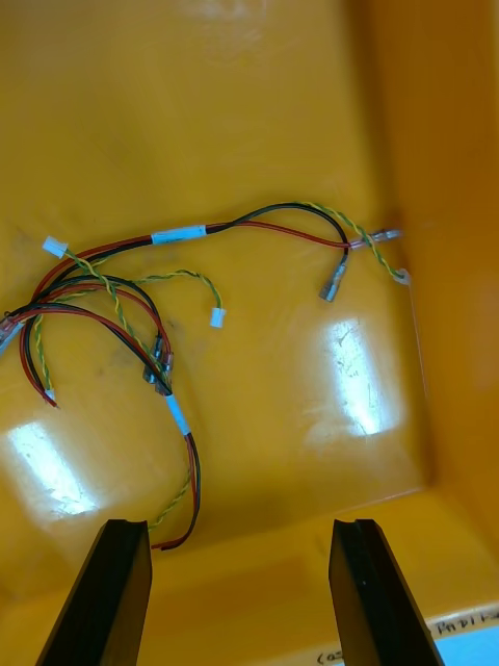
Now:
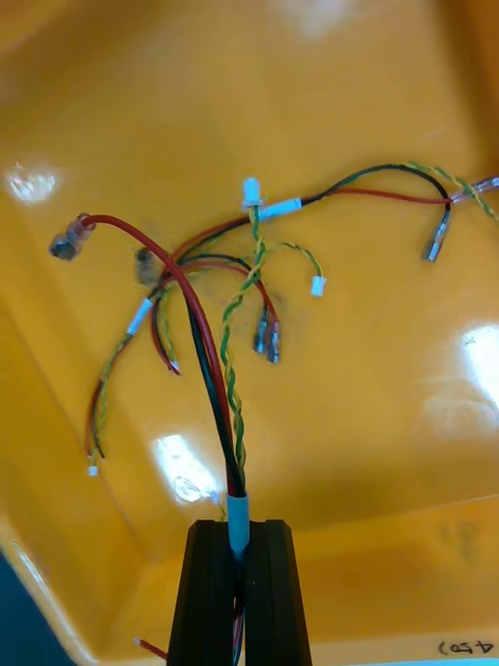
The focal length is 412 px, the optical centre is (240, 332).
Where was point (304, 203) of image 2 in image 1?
[209, 231]
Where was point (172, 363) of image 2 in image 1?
[46, 392]
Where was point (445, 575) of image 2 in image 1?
[322, 588]
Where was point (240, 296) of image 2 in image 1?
[131, 322]
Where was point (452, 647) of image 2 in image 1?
[328, 657]
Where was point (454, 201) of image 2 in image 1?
[353, 246]
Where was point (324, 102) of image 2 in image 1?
[237, 126]
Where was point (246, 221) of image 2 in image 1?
[144, 243]
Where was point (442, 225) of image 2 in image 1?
[340, 267]
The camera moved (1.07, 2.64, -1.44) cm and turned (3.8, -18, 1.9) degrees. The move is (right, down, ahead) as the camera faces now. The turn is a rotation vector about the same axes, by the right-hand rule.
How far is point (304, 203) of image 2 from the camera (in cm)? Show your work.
Match in image 1: (209, 231)
Lens distortion: small
Corrected for the turn = (209, 231) rotated by (-3.8, 18, -1.9) degrees = (337, 257)
Parallax in y = 257 - 203 = 54 px
Pixels from centre = 257 - 332 = -75 px
Depth = (focal length * move down - pixels from centre * move ahead) / parallax = (412 * 2.64 - (-75) * (-1.44)) / 54 = (1087.68 - 108) / 54 = 979.68 / 54 = 18.1 cm
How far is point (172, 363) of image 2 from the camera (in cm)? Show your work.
Match in image 1: (46, 392)
Lens distortion: small
Corrected for the turn = (46, 392) rotated by (-3.8, 18, -1.9) degrees = (189, 418)
Parallax in y = 418 - 363 = 55 px
Pixels from centre = 418 - 332 = 86 px
Depth = (focal length * move down - pixels from centre * move ahead) / parallax = (412 * 2.64 - 86 * (-1.44)) / 55 = (1087.68 - (-123.84)) / 55 = 1211.52 / 55 = 22.0 cm
